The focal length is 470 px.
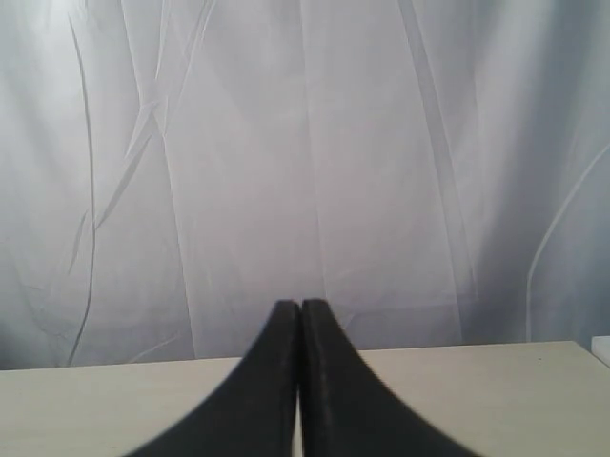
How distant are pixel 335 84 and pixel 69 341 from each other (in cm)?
65.4

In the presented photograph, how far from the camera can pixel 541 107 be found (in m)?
0.716

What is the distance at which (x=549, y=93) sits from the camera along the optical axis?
710mm

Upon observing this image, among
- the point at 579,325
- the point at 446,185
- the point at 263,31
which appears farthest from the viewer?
the point at 579,325

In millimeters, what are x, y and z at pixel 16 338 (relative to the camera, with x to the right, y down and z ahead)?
(-521, 235, 859)

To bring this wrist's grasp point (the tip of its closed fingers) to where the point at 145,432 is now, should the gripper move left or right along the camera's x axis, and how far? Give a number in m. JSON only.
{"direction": "left", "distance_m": 0.180}

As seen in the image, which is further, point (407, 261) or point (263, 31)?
point (407, 261)

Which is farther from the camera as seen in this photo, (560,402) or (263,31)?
(263,31)

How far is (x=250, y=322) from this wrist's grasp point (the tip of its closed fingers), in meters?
0.729

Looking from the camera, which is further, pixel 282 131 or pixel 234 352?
pixel 234 352

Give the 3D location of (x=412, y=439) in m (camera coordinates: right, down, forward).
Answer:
(0.014, 0.031, 0.063)

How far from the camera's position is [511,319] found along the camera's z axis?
0.812 meters

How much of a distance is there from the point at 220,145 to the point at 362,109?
8.97 inches

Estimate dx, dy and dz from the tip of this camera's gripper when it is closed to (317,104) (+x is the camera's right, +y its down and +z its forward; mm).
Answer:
(22, -192, 596)

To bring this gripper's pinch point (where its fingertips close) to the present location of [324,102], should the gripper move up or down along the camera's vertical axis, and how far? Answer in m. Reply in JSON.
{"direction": "up", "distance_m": 0.195}

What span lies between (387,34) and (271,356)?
2.218 feet

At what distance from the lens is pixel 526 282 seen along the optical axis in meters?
0.798

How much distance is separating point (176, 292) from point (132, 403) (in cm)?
23.7

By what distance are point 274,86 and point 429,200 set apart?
0.305 meters

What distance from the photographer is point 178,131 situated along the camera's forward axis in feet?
2.413

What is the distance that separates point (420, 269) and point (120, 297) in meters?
0.524

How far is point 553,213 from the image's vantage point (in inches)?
30.12

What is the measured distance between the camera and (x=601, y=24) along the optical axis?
68.0 centimetres

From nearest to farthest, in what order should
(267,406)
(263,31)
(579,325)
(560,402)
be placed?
(267,406)
(560,402)
(263,31)
(579,325)

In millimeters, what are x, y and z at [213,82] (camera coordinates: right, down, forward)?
(-137, -191, 710)

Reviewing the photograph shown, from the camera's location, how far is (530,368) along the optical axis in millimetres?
622

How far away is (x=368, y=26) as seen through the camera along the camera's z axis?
0.685 meters
